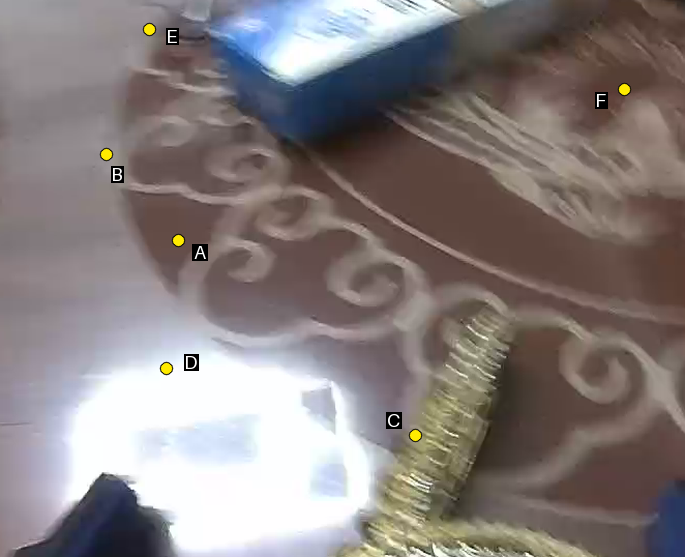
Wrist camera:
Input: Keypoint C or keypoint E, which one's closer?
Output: keypoint C
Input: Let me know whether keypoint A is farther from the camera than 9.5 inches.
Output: no
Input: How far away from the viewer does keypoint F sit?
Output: about 8 inches
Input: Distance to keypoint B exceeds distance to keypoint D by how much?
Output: about 2 inches
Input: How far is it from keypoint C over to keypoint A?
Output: about 3 inches
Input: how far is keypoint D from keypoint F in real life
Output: about 7 inches
